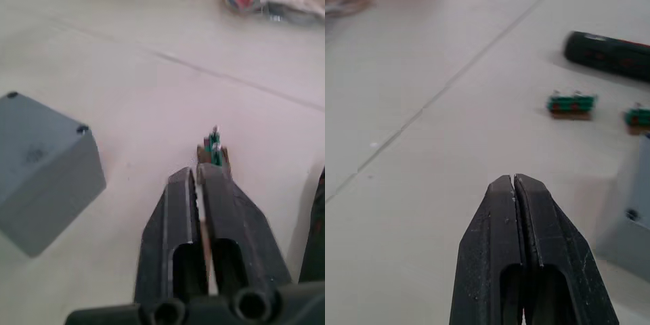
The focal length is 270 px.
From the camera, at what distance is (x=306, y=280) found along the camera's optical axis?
0.13 meters

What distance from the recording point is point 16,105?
0.16 m

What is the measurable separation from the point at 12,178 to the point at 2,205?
0.01 meters

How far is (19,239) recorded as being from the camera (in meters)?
0.14

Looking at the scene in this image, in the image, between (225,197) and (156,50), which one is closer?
(225,197)

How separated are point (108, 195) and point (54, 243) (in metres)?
0.04

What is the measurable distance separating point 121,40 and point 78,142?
0.750ft

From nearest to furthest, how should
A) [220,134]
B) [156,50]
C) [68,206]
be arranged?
[68,206]
[220,134]
[156,50]

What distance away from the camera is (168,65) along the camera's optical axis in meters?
0.30

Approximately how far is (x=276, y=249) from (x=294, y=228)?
0.13 meters

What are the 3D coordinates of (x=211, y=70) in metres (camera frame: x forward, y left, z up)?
(0.302, -0.057, 0.106)

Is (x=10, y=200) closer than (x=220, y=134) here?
Yes

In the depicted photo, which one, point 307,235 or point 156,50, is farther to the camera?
point 156,50

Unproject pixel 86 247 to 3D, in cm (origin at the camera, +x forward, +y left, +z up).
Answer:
(16.2, 4.5, -5.1)

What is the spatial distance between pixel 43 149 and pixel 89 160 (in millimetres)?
30

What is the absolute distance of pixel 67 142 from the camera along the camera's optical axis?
0.475 ft

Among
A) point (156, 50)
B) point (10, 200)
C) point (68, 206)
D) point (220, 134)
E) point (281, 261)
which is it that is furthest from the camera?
point (156, 50)

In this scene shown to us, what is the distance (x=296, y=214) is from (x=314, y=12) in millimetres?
383

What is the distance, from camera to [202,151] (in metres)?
0.20

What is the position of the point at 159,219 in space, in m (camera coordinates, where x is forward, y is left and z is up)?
(0.073, 0.001, -0.016)

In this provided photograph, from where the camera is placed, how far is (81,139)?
0.15 meters

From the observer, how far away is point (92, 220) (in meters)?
0.17

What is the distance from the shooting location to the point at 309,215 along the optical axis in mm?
184
